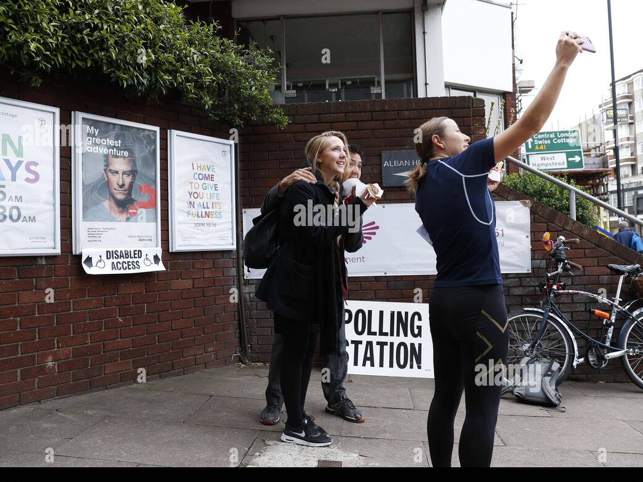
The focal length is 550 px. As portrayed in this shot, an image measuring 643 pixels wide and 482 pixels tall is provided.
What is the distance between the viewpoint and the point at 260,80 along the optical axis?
5886 mm

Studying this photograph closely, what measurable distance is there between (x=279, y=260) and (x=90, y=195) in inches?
94.3

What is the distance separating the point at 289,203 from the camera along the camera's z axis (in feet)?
10.9

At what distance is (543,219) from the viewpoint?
6.08m

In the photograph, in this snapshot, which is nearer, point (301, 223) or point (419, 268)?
point (301, 223)

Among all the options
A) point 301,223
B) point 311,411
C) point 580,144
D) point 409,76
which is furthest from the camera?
point 580,144

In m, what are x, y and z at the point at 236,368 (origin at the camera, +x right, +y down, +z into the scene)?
(-0.93, 1.40, 6.03)

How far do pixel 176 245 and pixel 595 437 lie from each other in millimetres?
4118

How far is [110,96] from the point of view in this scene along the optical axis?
204 inches

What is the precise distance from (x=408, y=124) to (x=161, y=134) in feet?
8.92

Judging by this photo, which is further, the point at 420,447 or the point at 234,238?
the point at 234,238

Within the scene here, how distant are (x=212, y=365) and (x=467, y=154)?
437cm

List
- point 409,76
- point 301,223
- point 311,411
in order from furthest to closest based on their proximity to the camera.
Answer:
point 409,76 > point 311,411 > point 301,223

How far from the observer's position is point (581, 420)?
14.9 ft

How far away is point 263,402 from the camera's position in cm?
474

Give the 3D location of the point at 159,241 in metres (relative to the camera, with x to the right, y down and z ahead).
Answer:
(-1.62, 0.00, 5.50)

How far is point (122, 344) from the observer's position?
5171 mm

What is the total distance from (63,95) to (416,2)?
20.1ft

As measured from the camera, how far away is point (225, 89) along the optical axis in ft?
19.1

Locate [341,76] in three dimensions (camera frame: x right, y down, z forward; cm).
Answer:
(36, -297, 995)

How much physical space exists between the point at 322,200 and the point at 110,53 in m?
2.52

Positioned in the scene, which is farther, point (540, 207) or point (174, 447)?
point (540, 207)

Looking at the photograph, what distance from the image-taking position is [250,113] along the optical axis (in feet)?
19.7
